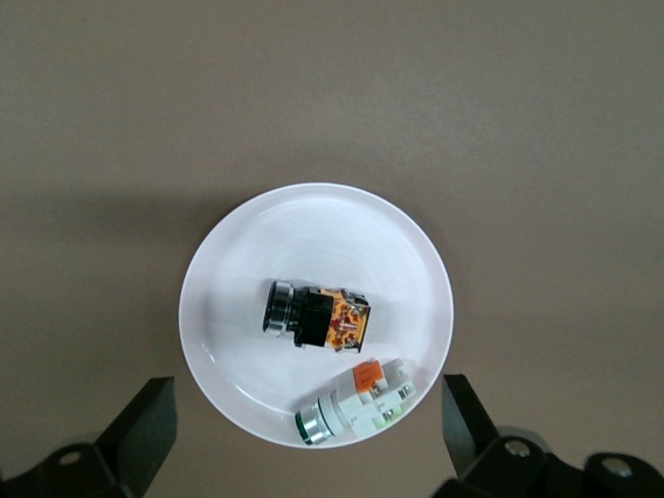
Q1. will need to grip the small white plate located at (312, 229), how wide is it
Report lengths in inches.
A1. Around 7.4 in

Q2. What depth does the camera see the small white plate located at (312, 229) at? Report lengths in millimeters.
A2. Around 311 mm

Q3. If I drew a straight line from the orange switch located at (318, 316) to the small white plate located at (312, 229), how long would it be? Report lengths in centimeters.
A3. Around 5.9 cm

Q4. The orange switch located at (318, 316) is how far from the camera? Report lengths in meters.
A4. Around 0.289 m

